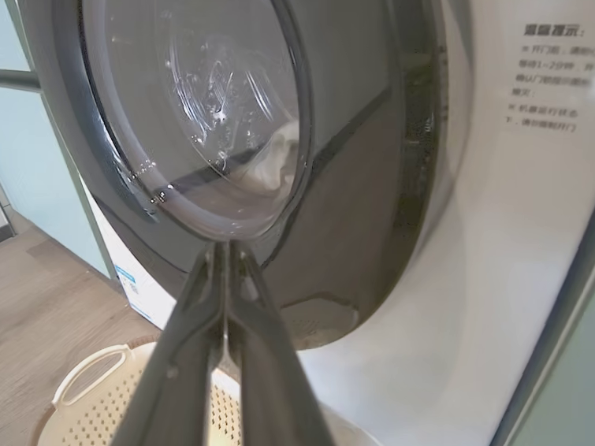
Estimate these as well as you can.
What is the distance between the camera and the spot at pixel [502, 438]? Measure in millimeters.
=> 311 mm
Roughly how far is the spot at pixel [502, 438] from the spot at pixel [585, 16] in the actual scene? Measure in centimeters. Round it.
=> 28 cm
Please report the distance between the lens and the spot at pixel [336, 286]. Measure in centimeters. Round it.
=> 26 cm
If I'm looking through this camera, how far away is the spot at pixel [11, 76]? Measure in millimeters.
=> 532 mm
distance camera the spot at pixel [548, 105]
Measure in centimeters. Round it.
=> 19 cm
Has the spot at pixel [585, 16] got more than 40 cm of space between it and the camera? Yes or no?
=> No
